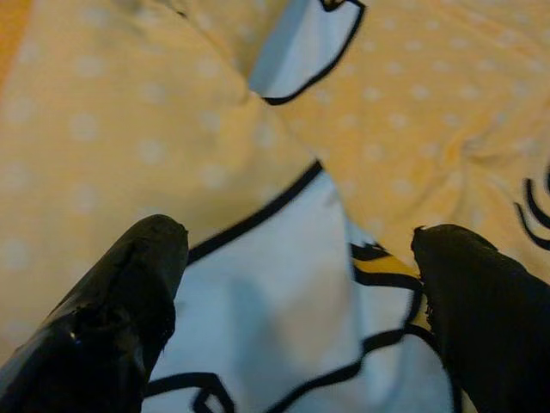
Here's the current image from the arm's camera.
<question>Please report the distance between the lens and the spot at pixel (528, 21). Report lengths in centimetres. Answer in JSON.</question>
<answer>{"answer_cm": 24.4}</answer>
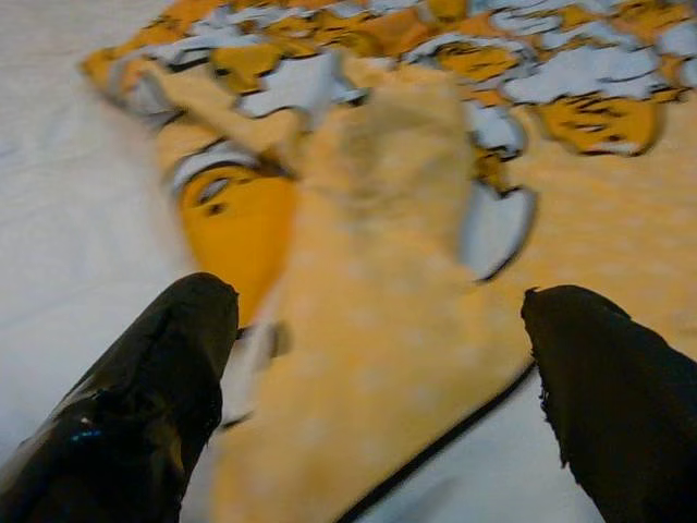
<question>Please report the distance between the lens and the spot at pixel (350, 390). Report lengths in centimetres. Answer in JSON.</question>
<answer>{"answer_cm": 18.4}</answer>
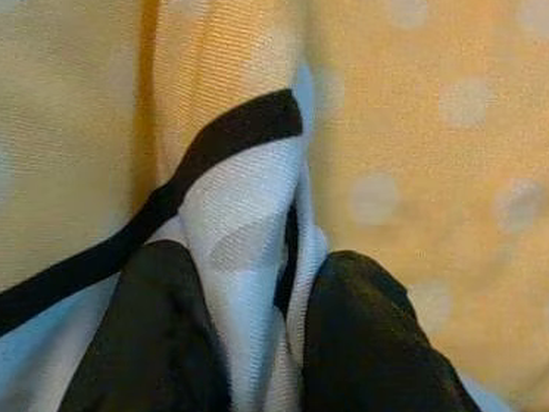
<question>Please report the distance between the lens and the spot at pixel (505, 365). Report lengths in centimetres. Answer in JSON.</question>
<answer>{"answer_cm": 12.2}</answer>
